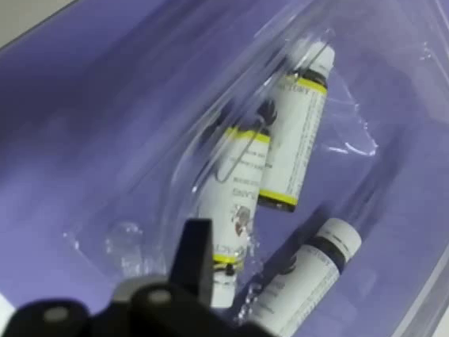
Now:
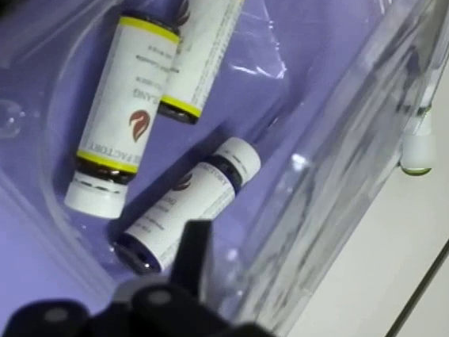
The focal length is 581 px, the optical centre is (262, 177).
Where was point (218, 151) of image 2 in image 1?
[319, 232]
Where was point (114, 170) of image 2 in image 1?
[223, 263]
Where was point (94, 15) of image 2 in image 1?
[195, 135]
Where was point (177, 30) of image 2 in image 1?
[267, 130]
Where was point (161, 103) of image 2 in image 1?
[260, 197]
